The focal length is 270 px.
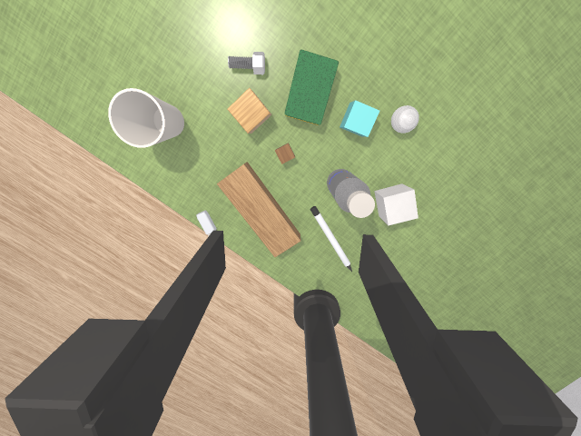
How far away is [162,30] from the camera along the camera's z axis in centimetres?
37.9

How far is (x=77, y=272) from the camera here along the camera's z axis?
1.545 metres

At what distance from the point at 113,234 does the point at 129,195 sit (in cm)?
25.8

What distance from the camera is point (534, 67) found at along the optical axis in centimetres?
39.2

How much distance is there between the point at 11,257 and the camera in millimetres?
1516

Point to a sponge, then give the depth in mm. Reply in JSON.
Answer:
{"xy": [310, 87], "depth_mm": 372}

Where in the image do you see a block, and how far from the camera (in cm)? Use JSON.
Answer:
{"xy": [285, 153], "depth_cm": 40.9}

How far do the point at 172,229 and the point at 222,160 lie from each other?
1.167m

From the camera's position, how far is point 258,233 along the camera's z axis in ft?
1.444

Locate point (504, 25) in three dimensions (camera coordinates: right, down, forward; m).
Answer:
(0.302, -0.272, 0.376)

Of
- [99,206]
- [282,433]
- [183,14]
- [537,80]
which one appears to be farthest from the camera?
[282,433]

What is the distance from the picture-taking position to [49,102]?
409 mm

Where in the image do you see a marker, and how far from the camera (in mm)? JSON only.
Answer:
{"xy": [330, 237], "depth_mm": 466}

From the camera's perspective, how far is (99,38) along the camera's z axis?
38.2cm

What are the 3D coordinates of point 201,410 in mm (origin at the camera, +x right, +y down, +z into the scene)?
(-631, 1368, 1894)

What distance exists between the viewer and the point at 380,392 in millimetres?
1837

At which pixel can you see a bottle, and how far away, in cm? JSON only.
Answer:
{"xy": [350, 193], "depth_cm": 32.5}

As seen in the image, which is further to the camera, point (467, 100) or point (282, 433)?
point (282, 433)

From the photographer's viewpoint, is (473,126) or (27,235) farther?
(27,235)

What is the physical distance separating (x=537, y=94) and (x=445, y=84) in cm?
14.4

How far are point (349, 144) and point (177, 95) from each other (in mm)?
278
